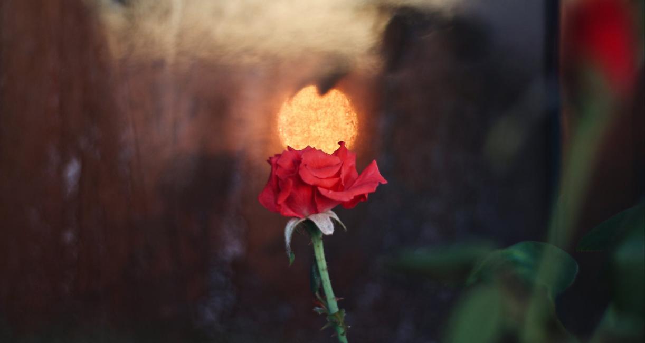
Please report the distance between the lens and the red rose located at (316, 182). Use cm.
About 55.3 centimeters.
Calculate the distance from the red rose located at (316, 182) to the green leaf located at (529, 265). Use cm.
About 14.1 centimeters.
